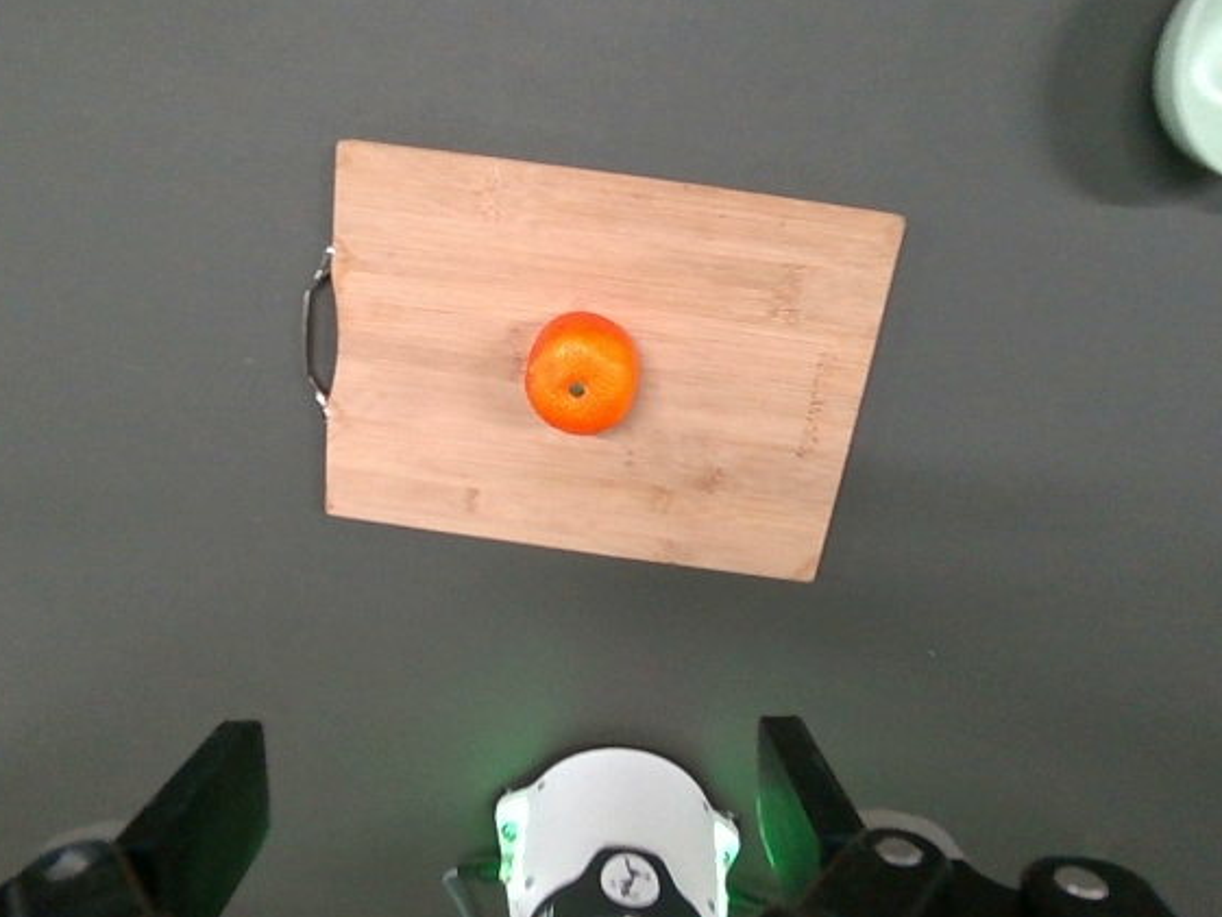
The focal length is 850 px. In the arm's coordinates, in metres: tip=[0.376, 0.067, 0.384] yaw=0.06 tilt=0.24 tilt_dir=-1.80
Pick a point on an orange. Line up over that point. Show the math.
Orange: pixel (582, 373)
Where the gripper would land: (589, 386)
Gap right in the image ≈ -0.004 m
Gap up in the image ≈ 0.007 m
Image right, in the arm's axes = (cos(yaw), sin(yaw)) = (cos(0.06), sin(0.06)) = (0.998, 0.060)
Image up, in the arm's axes = (-sin(yaw), cos(yaw)) = (-0.060, 0.998)
Move = gap right × image right + gap up × image up = -0.004 × (0.998, 0.060) + 0.007 × (-0.060, 0.998) = (-0.004, 0.007) m
Goal = tip + move = (0.376, 0.067) + (-0.004, 0.007) = (0.372, 0.074) m
Length of the move = √((-0.004)² + 0.007²) = 0.008 m
Lined up to begin with (within 0.02 m)? 0.008 < 0.02, so yes
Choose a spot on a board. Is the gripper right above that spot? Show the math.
Board: pixel (737, 295)
Where the gripper would land: (589, 386)
Gap right in the image ≈ 0.085 m
Gap up in the image ≈ 0.043 m
Image right, in the arm's axes = (cos(yaw), sin(yaw)) = (cos(0.06), sin(0.06)) = (0.998, 0.060)
Image up, in the arm's axes = (-sin(yaw), cos(yaw)) = (-0.060, 0.998)
Move = gap right × image right + gap up × image up = 0.085 × (0.998, 0.060) + 0.043 × (-0.060, 0.998) = (0.082, 0.048) m
Goal = tip + move = (0.376, 0.067) + (0.082, 0.048) = (0.458, 0.115) m
Length of the move = √(0.082² + 0.048²) = 0.095 m
Lined up (within 0.02 m)? 0.095 ≥ 0.02, so no
